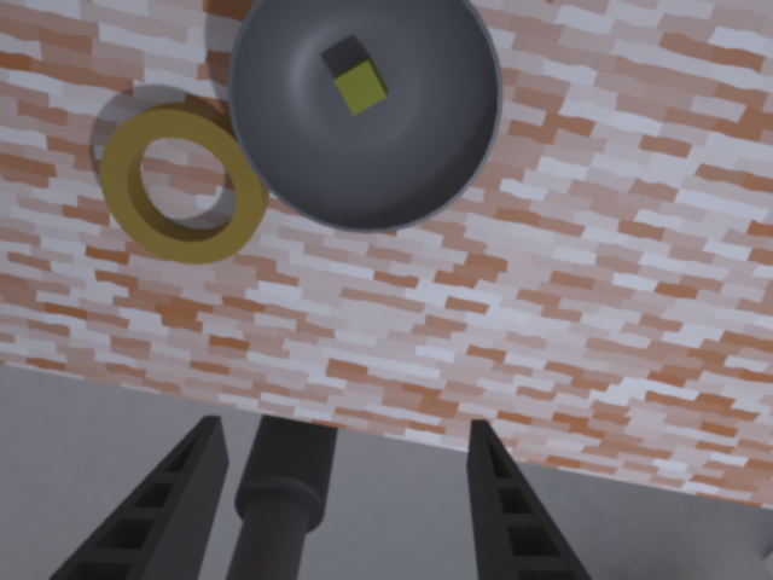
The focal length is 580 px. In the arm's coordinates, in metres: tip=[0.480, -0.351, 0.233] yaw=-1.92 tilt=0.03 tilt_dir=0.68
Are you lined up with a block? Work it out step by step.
Block: at (361, 85)
Going straight down, the gripper lands at: (391, 115)
Offset right in the image ≈ -0.018 m
Offset up in the image ≈ 0.023 m
Image right, in the arm's axes = (cos(yaw), sin(yaw)) = (cos(-1.92), sin(-1.92)) = (-0.342, -0.940)
Image up, in the arm's axes = (-sin(yaw), cos(yaw)) = (0.940, -0.342)
Move = offset right · image right + offset up · image up = -0.018 · (-0.342, -0.940) + 0.023 · (0.940, -0.342) = (0.028, 0.009) m
Goal = tip + move = (0.480, -0.351) + (0.028, 0.009) = (0.508, -0.342) m
Length of the move = √(0.028² + 0.009²) = 0.029 m
Lined up (within 0.02 m)? 0.029 ≥ 0.02, so no
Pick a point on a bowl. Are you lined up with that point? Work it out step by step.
Bowl: at (383, 143)
Going straight down, the gripper lands at: (391, 115)
Offset right in the image ≈ -0.006 m
Offset up in the image ≈ -0.019 m
Image right, in the arm's axes = (cos(yaw), sin(yaw)) = (cos(-1.92), sin(-1.92)) = (-0.342, -0.940)
Image up, in the arm's axes = (-sin(yaw), cos(yaw)) = (0.940, -0.342)
Move = offset right · image right + offset up · image up = -0.006 · (-0.342, -0.940) + (-0.019) · (0.940, -0.342) = (-0.016, 0.012) m
Goal = tip + move = (0.480, -0.351) + (-0.016, 0.012) = (0.464, -0.339) m
Length of the move = √((-0.016)² + 0.012²) = 0.02000 m
Lined up (within 0.02 m)? 0.02000 ≥ 0.02, so no
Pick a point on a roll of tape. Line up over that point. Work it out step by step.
Roll of tape: at (143, 210)
Going straight down, the gripper lands at: (391, 115)
Offset right in the image ≈ -0.180 m
Offset up in the image ≈ -0.068 m
Image right, in the arm's axes = (cos(yaw), sin(yaw)) = (cos(-1.92), sin(-1.92)) = (-0.342, -0.940)
Image up, in the arm's axes = (-sin(yaw), cos(yaw)) = (0.940, -0.342)
Move = offset right · image right + offset up · image up = -0.180 · (-0.342, -0.940) + (-0.068) · (0.940, -0.342) = (-0.002, 0.192) m
Goal = tip + move = (0.480, -0.351) + (-0.002, 0.192) = (0.478, -0.159) m
Length of the move = √((-0.002)² + 0.192²) = 0.192 m
Lined up already (within 0.02 m)? 0.192 ≥ 0.02, so no
